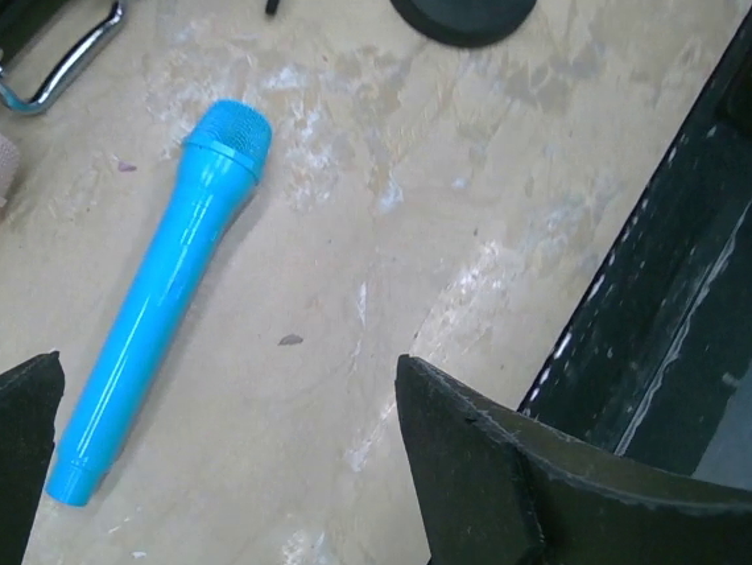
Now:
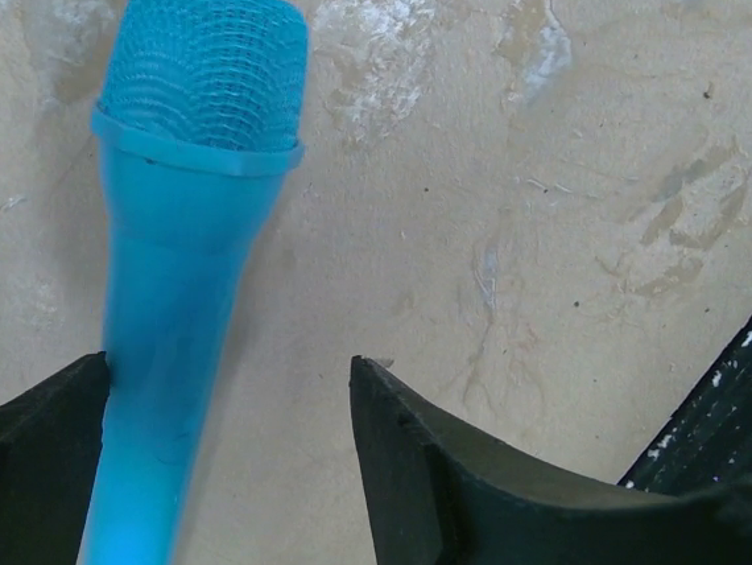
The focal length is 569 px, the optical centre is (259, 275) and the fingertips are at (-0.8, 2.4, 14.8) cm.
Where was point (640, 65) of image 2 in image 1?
[439, 210]
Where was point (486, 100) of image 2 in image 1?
[362, 207]
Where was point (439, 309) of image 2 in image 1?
[333, 313]
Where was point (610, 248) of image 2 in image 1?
[433, 304]
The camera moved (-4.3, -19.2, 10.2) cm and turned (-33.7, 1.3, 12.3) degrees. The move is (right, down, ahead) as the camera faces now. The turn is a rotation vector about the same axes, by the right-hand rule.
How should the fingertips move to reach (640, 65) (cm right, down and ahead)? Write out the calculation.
In image 1: (439, 210)
Lens distortion: small
With the camera's turn undone = (439, 210) rotated by (33.7, -1.3, -12.3) degrees = (413, -256)
Shift in y = -256 - 65 = -321 px
Pixels from centre = -256 - 275 = -531 px
Depth = (focal length * move down - pixels from centre * move ahead) / shift = (569 * (-19.2) - (-531) * 10.2) / (-321) = (-10924.8 - (-5416.2)) / (-321) = -5508.6 / (-321) = 17.2 cm
Right of the camera ~ 11.7 cm
Down from the camera ~ -6.4 cm
From the fingertips = (right, down, depth) - fingertips = (11.7, -6.4, 17.2) - (-0.8, 2.4, 14.8) = (12.5, -8.8, 2.4) cm
Is that point where the fingertips would close? no
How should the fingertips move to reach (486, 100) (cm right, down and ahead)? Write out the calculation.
In image 1: (362, 207)
Lens distortion: small
With the camera's turn undone = (362, 207) rotated by (33.7, -1.3, -12.3) degrees = (312, -237)
Shift in y = -237 - 100 = -337 px
Pixels from centre = -237 - 275 = -512 px
Depth = (focal length * move down - pixels from centre * move ahead) / shift = (569 * (-19.2) - (-512) * 10.2) / (-337) = (-10924.8 - (-5222.4)) / (-337) = -5702.4 / (-337) = 16.9 cm
Right of the camera = (x - centre x) * depth / focal length = (486 - 259) * 16.9 / 569 = 6.7 cm
Down from the camera = (y - centre y) * depth / focal length = (100 - 275) * 16.9 / 569 = -5.2 cm
From the fingertips = (right, down, depth) - fingertips = (6.7, -5.2, 16.9) - (-0.8, 2.4, 14.8) = (7.5, -7.6, 2.1) cm
Is that point where the fingertips would close? no
